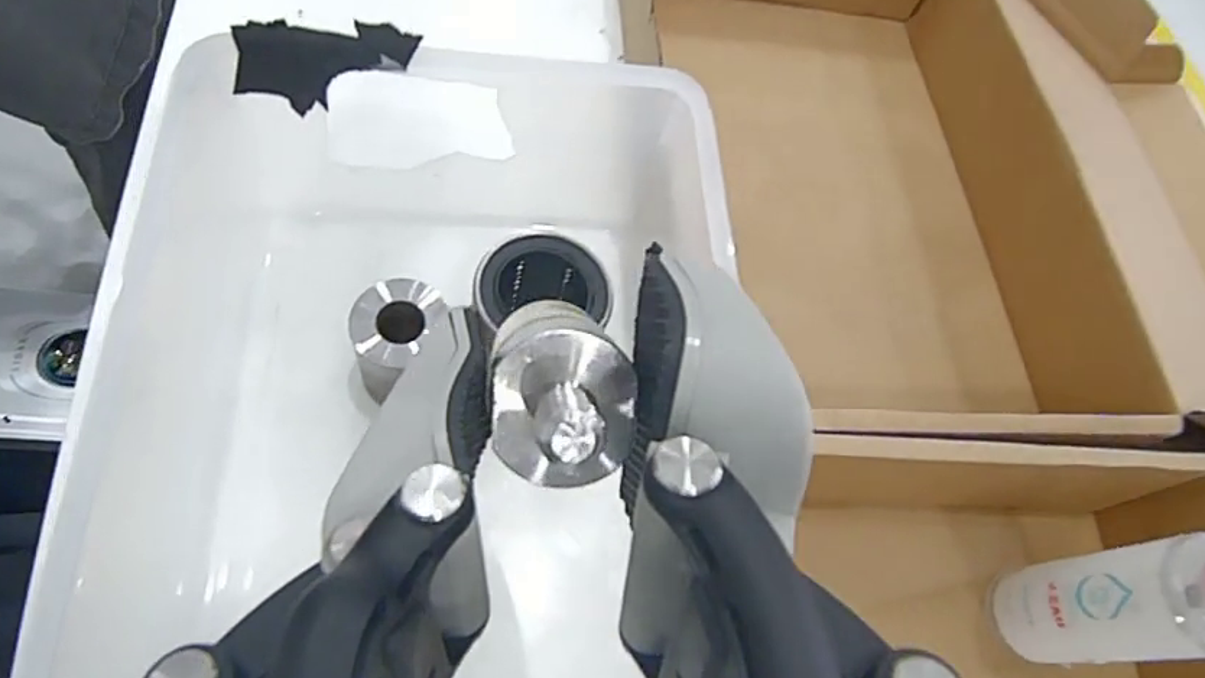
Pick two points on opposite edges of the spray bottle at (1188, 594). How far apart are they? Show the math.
Physical size ≈ 4.1 cm
Opposite edges: (1186, 534), (1192, 660)
Apparent size = √((1192 - 1186)² + (660 - 534)²) = 126 px
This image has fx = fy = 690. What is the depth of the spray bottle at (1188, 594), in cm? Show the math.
Depth = focal length × physical size / apparent size = 690 × 4.1 / 126 = 22.5 cm
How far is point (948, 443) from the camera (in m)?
0.25
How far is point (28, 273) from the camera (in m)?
0.86
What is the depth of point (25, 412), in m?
0.47
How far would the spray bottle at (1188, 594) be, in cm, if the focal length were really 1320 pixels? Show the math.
Depth = focal length × physical size / apparent size = 1320 × 4.1 / 126 = 43.0 cm
